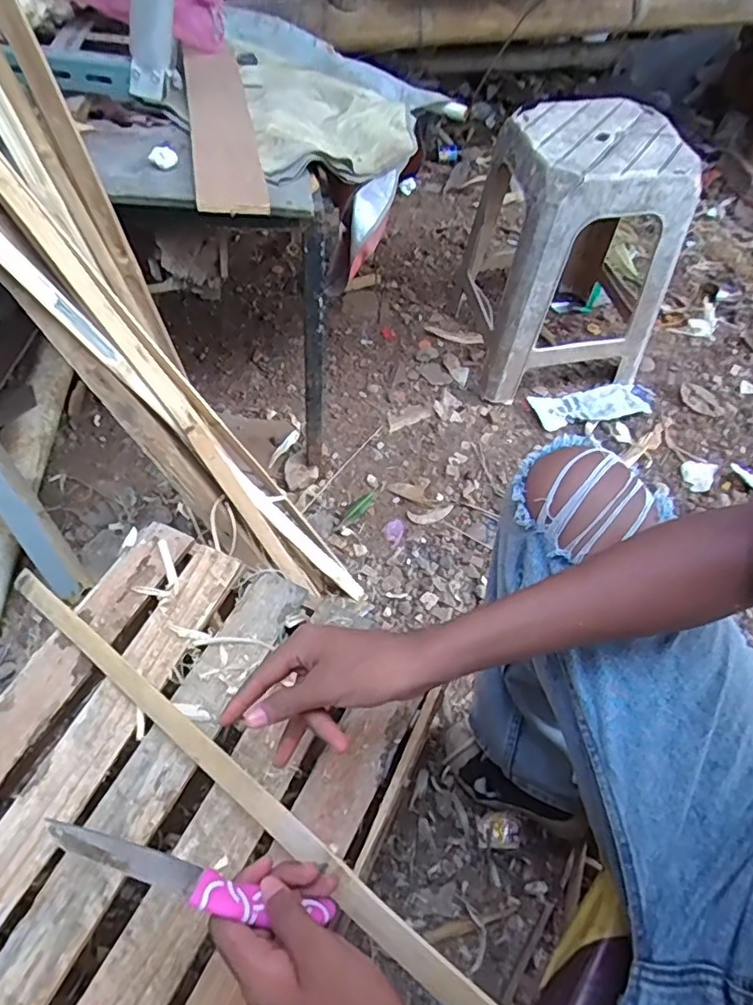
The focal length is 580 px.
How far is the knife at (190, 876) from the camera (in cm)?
33.4
